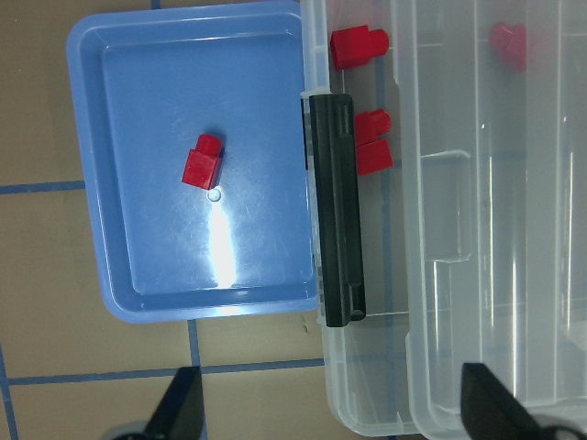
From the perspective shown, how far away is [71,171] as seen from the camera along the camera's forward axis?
0.484 metres

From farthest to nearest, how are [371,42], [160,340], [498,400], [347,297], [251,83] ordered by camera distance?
[160,340]
[251,83]
[371,42]
[347,297]
[498,400]

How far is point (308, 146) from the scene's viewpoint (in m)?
0.319

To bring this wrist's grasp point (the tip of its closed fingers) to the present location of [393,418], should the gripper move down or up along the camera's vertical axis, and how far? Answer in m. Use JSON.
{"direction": "down", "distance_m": 0.103}

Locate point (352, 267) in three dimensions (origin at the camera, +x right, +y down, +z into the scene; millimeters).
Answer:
(44, 35, 327)

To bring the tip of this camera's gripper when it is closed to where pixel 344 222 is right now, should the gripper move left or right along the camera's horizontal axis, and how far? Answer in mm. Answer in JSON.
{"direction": "right", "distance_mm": 24}

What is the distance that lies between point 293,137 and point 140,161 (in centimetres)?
17.6

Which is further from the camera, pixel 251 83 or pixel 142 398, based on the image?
pixel 142 398

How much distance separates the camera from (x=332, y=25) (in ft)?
1.505

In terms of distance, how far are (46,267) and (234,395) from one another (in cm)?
27.4

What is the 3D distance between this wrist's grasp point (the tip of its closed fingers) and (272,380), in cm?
39.7

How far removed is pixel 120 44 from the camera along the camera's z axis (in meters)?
0.460

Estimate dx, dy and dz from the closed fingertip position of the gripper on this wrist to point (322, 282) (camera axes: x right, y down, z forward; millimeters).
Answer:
(8, -10, 170)

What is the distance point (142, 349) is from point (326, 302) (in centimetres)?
29.9

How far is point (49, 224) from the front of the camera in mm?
494

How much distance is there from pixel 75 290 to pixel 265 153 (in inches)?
11.00

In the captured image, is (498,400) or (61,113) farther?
(61,113)

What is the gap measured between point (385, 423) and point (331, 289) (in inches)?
4.81

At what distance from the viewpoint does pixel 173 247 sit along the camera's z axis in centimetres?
49.9

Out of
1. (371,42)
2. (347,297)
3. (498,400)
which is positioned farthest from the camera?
(371,42)

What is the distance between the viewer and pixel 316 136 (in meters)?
0.309

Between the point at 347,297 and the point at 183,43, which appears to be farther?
the point at 183,43

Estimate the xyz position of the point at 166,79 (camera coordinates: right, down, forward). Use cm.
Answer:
(-14.3, -15.7, 46.9)

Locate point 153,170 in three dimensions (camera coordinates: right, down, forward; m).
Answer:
(-0.162, -0.058, 0.485)

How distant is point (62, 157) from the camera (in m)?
0.481

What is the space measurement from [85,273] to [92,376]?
132 mm

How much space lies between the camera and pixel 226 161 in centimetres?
48.4
